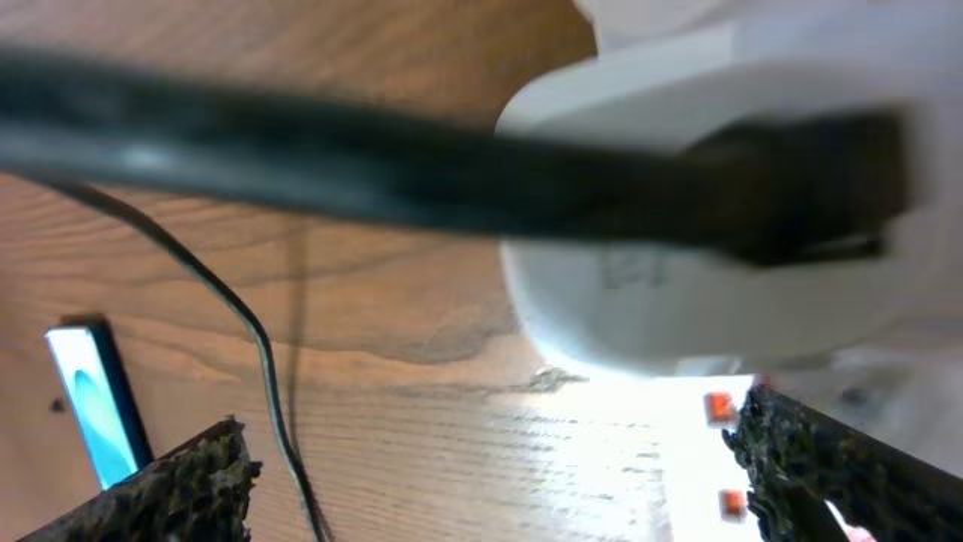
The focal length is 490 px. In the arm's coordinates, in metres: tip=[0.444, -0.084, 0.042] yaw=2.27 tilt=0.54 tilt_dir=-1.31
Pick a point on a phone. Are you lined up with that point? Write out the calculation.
Phone: at (78, 339)
Where the gripper would land: (570, 352)
Offset right in the picture ≈ -0.307 m
Offset up in the picture ≈ -0.051 m (measured in the arm's xy plane; from this camera angle, the point appears above the landing spot)
Picture right, in the arm's axes = (cos(yaw), sin(yaw)) = (cos(2.27), sin(2.27)) = (-0.644, 0.765)
Picture up, in the arm's axes = (-sin(yaw), cos(yaw)) = (-0.765, -0.644)
Move = offset right × picture right + offset up × picture up = -0.307 × (-0.644, 0.765) + (-0.051) × (-0.765, -0.644) = (0.237, -0.202) m
Target = tip + move = (0.444, -0.084) + (0.237, -0.202) = (0.681, -0.286) m
Distance to move = √(0.237² + (-0.202)²) = 0.311 m
Lined up (within 0.02 m)? 0.311 ≥ 0.02, so no
